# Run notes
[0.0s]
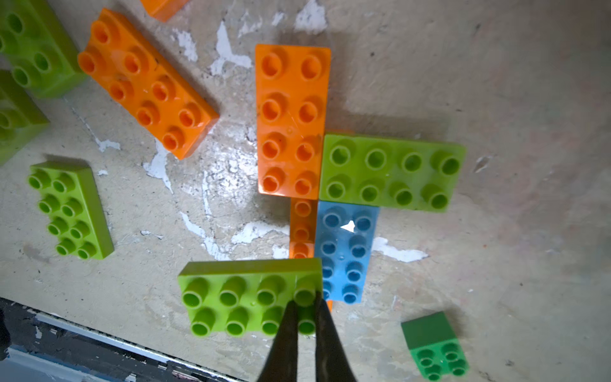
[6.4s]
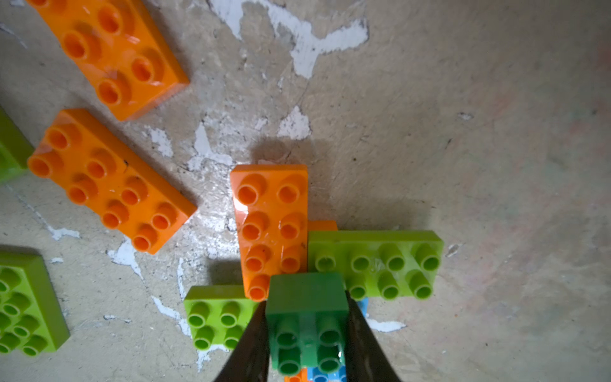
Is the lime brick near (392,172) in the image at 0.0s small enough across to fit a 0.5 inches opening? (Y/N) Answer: N
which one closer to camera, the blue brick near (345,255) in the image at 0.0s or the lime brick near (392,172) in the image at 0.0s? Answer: Pretty sure it's the lime brick.
